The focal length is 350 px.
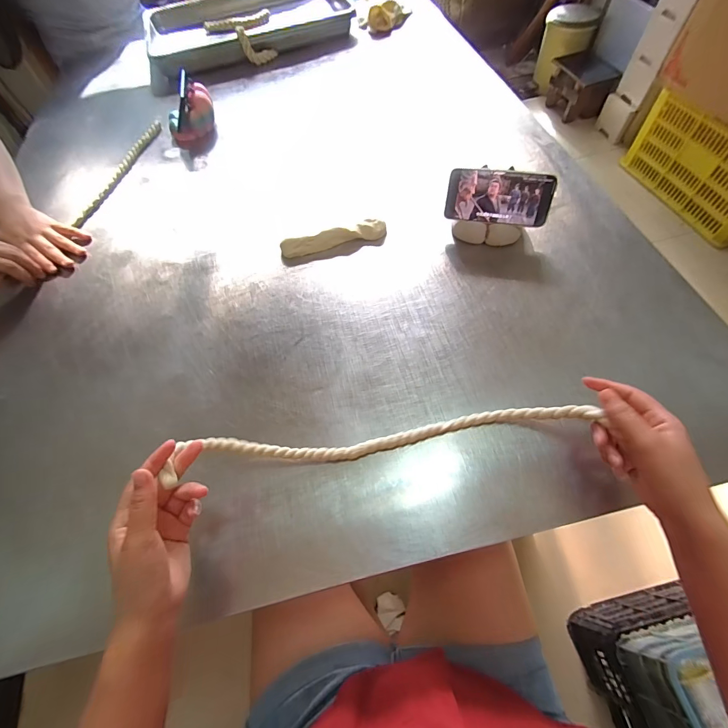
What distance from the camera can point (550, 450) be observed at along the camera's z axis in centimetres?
40.8

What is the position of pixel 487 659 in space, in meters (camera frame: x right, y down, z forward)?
(0.155, 0.373, 0.439)

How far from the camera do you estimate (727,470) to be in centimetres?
39.7

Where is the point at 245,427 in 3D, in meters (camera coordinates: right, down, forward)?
(-0.149, 0.079, 0.436)

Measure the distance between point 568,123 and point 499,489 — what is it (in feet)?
7.48

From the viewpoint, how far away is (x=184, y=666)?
117.0 centimetres

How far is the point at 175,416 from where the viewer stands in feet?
1.47

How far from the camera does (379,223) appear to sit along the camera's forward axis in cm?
58.0

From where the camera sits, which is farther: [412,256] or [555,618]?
[555,618]

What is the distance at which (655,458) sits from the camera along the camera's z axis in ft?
1.03

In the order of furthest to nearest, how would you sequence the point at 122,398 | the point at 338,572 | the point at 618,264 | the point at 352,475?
the point at 618,264 > the point at 122,398 > the point at 352,475 > the point at 338,572

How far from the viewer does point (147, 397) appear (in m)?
0.46

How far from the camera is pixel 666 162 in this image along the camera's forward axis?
58.06 inches

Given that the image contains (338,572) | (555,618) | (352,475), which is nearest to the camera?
(338,572)

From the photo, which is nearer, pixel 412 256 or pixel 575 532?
pixel 412 256

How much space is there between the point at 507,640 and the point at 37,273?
87.3cm

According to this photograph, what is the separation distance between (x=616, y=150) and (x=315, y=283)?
197.8 cm

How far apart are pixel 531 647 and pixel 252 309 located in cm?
59.6

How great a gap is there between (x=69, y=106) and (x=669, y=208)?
2.14 m

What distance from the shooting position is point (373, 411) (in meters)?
0.44

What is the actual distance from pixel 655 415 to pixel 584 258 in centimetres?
30.4

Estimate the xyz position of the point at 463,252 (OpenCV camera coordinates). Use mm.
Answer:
(160, -179, 560)

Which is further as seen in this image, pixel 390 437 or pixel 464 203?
pixel 464 203
